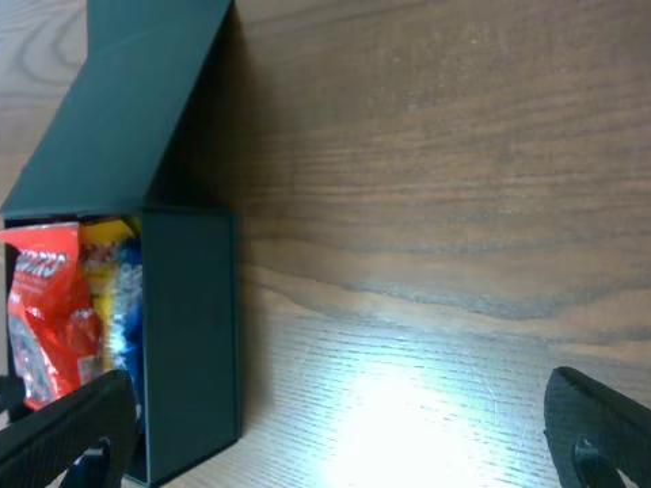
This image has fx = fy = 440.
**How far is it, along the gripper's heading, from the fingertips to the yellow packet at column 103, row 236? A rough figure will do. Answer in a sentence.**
The remaining forward travel before the fingers are even with the yellow packet at column 103, row 236 is 9 in.

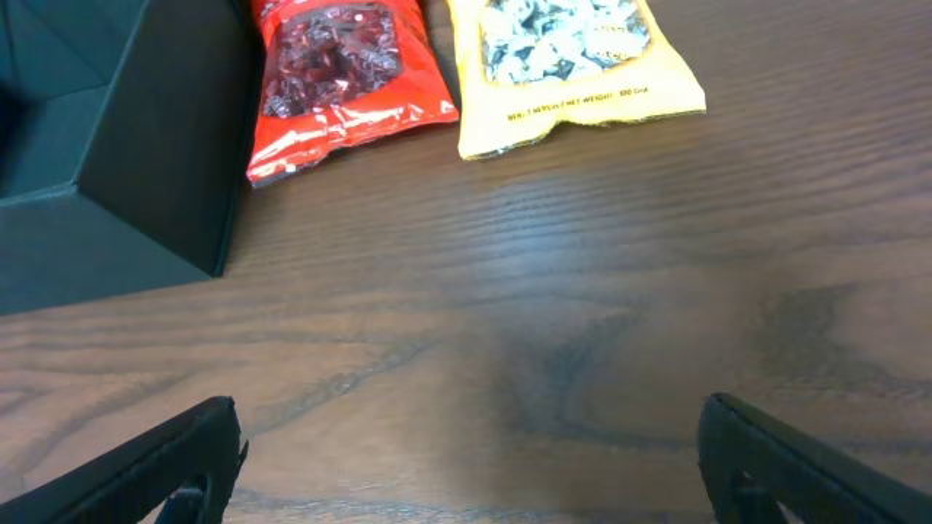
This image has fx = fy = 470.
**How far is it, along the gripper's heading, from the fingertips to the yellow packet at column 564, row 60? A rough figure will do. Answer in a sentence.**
The remaining forward travel before the fingers are even with the yellow packet at column 564, row 60 is 7 in.

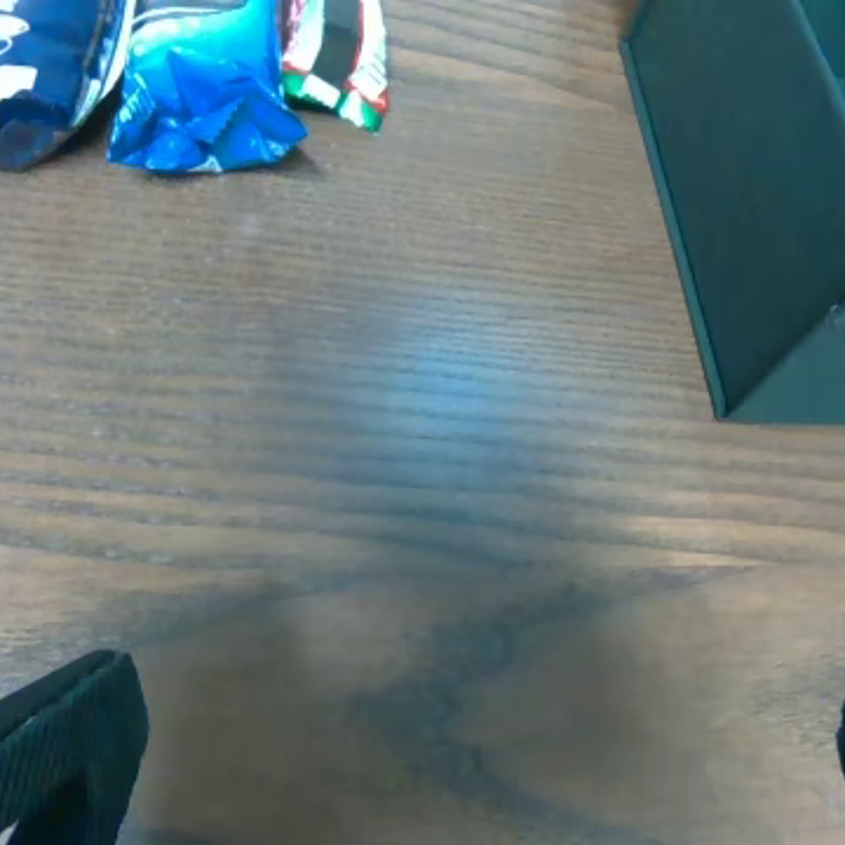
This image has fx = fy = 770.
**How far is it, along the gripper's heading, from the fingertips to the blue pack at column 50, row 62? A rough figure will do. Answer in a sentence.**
The remaining forward travel before the fingers are even with the blue pack at column 50, row 62 is 6 in.

